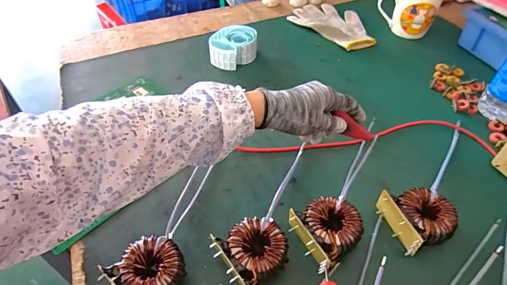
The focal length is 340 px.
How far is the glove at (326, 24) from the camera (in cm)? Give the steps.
Opposite edges: (297, 8), (372, 46)
Real size ≈ 19.4 cm
Size in pixels = √((372 - 297)² + (46 - 8)²) = 84 px
Distance = focal length · real size / size in pixels = 340 · 19.4 / 84 = 78.5 cm
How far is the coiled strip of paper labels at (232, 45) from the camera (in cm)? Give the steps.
Opposite edges: (208, 48), (257, 48)
Real size ≈ 9.8 cm
Size in pixels = 257 - 208 = 49 px
Distance = focal length · real size / size in pixels = 340 · 9.8 / 49 = 68.0 cm
